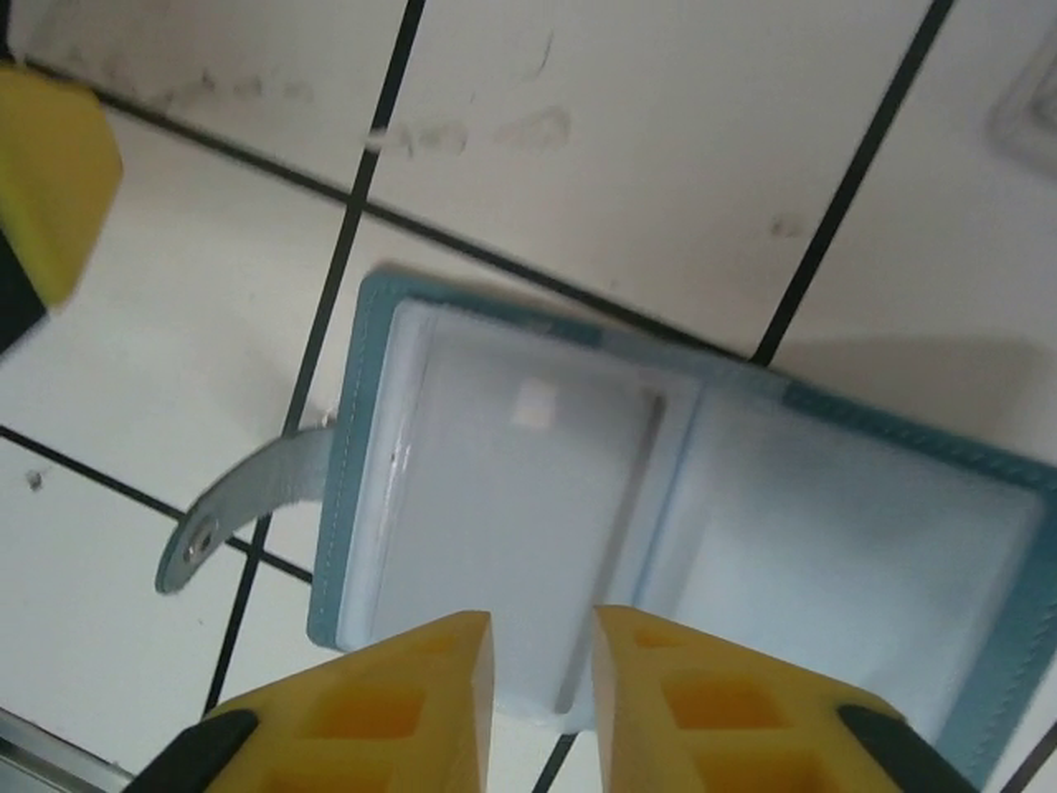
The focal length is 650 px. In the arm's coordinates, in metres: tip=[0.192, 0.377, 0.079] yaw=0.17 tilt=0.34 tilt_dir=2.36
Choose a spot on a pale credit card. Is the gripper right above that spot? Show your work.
Pale credit card: at (496, 496)
Spot straight below the gripper: (591, 505)
Error right in the picture ≈ -0.023 m
Error up in the picture ≈ 0.000 m
Picture right, in the arm's axes = (cos(yaw), sin(yaw)) = (cos(0.17), sin(0.17)) = (0.986, 0.169)
Picture up, in the arm's axes = (-sin(yaw), cos(yaw)) = (-0.169, 0.986)
Move = error right · picture right + error up · picture up = -0.023 · (0.986, 0.169) + 0.000 · (-0.169, 0.986) = (-0.023, -0.004) m
Target = tip + move = (0.192, 0.377) + (-0.023, -0.004) = (0.169, 0.373) m
Length of the move = √((-0.023)² + (-0.004)²) = 0.023 m
Lined up (within 0.02 m)? 0.023 ≥ 0.02, so no
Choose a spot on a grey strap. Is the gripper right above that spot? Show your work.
Grey strap: at (232, 514)
Spot straight below the gripper: (591, 505)
Error right in the picture ≈ -0.078 m
Error up in the picture ≈ 0.000 m
Picture right, in the arm's axes = (cos(yaw), sin(yaw)) = (cos(0.17), sin(0.17)) = (0.986, 0.169)
Picture up, in the arm's axes = (-sin(yaw), cos(yaw)) = (-0.169, 0.986)
Move = error right · picture right + error up · picture up = -0.078 · (0.986, 0.169) + 0.000 · (-0.169, 0.986) = (-0.077, -0.013) m
Target = tip + move = (0.192, 0.377) + (-0.077, -0.013) = (0.115, 0.364) m
Length of the move = √((-0.077)² + (-0.013)²) = 0.078 m
Lined up (within 0.02 m)? 0.078 ≥ 0.02, so no
